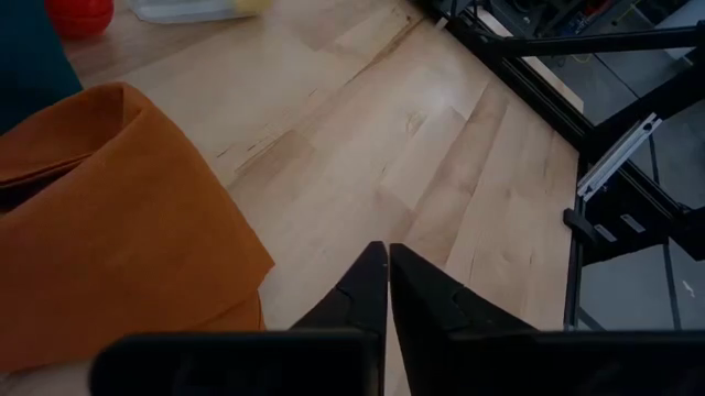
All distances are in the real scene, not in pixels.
Calculate the distance from the spot at pixel <608, 108> to the spot at pixel <21, 213>.
=> 155.5 in
Calculate the distance from the spot at pixel <95, 122> to the spot at pixel <282, 188>.
=> 5.0 in
Calculate the distance from the spot at pixel <149, 116> to the spot at pixel <271, 46>.
=> 8.8 in
Could you figure out which of the spot at pixel <608, 108> and the spot at pixel <271, 46> is farther away?
=> The spot at pixel <608, 108>
